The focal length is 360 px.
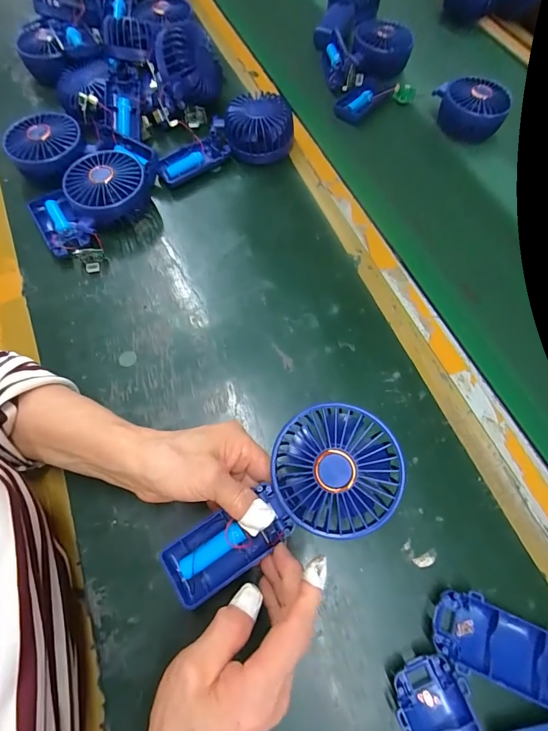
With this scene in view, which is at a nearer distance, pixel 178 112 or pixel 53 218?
pixel 53 218

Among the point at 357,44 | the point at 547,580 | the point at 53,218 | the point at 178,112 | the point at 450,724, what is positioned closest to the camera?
the point at 450,724

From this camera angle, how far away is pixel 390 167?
529 mm

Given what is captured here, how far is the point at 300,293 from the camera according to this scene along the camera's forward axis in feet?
1.28

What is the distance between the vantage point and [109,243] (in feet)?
1.36

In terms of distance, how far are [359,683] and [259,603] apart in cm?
11.4

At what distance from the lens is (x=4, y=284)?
15.35 inches

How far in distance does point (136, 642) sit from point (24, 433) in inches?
6.82

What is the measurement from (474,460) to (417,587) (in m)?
0.12

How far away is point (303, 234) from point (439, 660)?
1.315 feet

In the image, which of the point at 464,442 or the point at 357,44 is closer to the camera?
the point at 464,442

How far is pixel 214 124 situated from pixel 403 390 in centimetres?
40.2

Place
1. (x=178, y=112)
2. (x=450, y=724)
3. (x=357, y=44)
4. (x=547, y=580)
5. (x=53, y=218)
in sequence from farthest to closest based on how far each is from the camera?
1. (x=357, y=44)
2. (x=178, y=112)
3. (x=53, y=218)
4. (x=547, y=580)
5. (x=450, y=724)

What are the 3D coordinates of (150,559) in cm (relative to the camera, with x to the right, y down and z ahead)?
(-9.8, 15.4, 28.7)

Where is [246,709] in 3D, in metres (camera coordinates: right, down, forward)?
(-0.013, 0.168, 0.177)

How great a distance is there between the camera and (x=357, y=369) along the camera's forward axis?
355 millimetres

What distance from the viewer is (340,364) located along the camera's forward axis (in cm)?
35.8

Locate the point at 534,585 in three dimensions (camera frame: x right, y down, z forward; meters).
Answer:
(0.206, 0.174, 0.287)

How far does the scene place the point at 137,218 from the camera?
43.0cm

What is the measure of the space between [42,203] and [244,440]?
386mm

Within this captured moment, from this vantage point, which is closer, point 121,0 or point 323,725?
point 323,725

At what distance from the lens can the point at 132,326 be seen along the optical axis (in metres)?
0.37

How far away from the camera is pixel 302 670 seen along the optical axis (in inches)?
10.19
